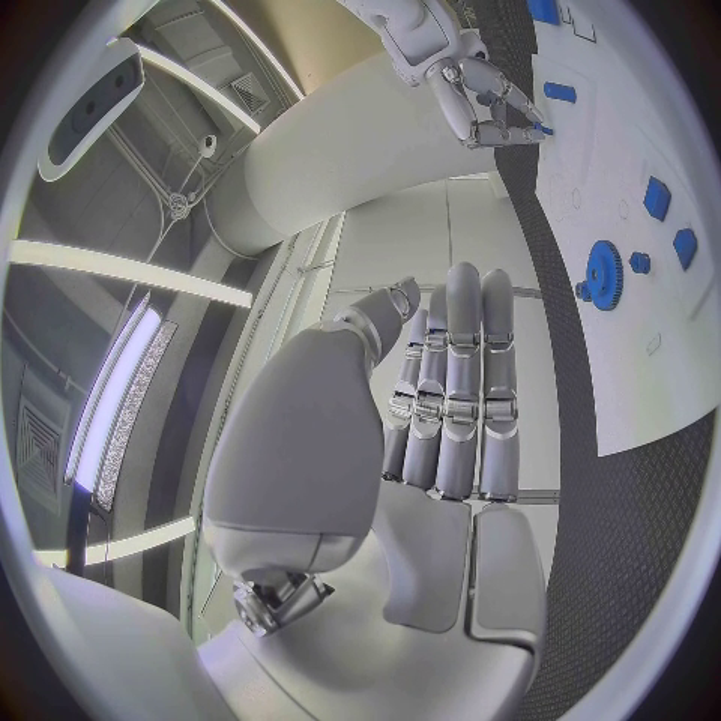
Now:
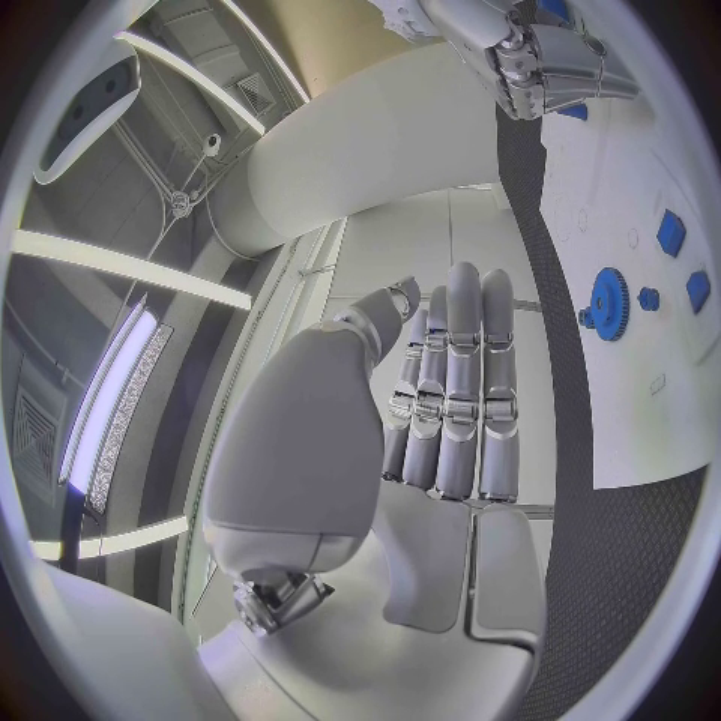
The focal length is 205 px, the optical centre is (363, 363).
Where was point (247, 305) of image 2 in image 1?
[248, 303]
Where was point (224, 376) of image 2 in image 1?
[227, 375]
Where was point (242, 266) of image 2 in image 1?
[242, 265]
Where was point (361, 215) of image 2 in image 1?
[359, 209]
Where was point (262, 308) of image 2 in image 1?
[262, 307]
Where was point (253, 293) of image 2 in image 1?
[253, 291]
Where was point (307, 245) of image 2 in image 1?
[305, 242]
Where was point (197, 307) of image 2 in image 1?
[198, 307]
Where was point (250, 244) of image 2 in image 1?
[248, 243]
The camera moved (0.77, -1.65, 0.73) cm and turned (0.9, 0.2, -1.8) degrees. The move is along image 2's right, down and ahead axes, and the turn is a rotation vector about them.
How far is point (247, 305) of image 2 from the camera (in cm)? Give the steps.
Match in image 1: (248, 303)
Lens distortion: too large to triangulate
Estimated depth ≈ 136.9 cm
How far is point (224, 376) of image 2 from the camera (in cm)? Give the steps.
Match in image 1: (227, 375)
Lens distortion: too large to triangulate
Estimated depth ≈ 131.9 cm
